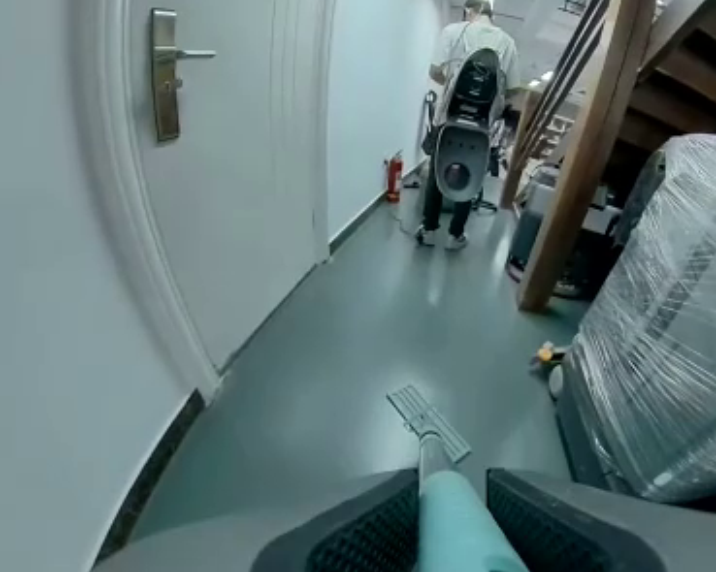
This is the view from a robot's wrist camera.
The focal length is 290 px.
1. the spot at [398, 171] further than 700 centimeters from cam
No.
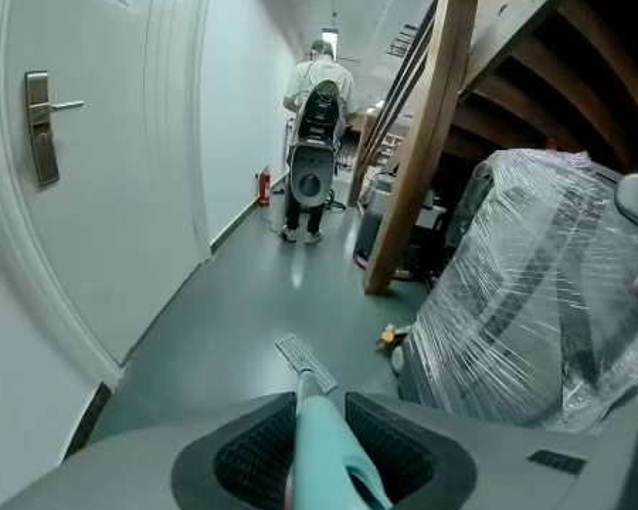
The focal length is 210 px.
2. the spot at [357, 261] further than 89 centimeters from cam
Yes.
